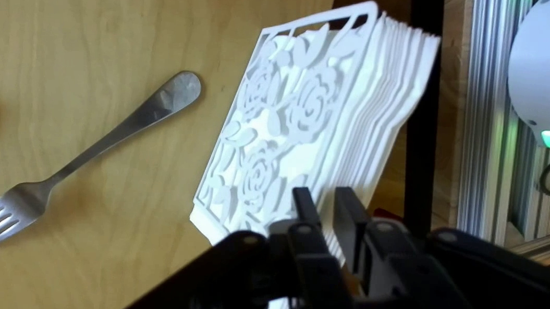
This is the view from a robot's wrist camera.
**I want to know how far the holder at x=325, y=18 is from the camera. Roughly is fine. Write numbers in words.**
twenty-two centimetres

**closest to cam between the paper napkins at x=379, y=95 and the counter at x=93, y=38?**
the paper napkins

**the depth at the spot at pixel x=7, y=249? Roughly is fine. Write numbers in words.**
twenty-seven centimetres

**Of the spot at pixel x=348, y=71 and the spot at pixel x=167, y=77, which lies nearer to the camera?**
the spot at pixel x=348, y=71

**Please tell me the depth of the spot at pixel x=425, y=71 as seen from the camera. Roughly is fine. Write numbers in words.**
eighteen centimetres

**What's the spatial distance between the counter at x=93, y=38 and the paper napkins at x=379, y=95? Roughly is fine. Write numbers in words.**
twenty-one centimetres

**Tell me the distance from the viewpoint to the spot at pixel x=213, y=89. Roughly is fine. Write numbers in words.**
thirty-one centimetres

**Is distance camera to the spot at pixel x=214, y=48 smaller than 20 centimetres? True or false?**
false

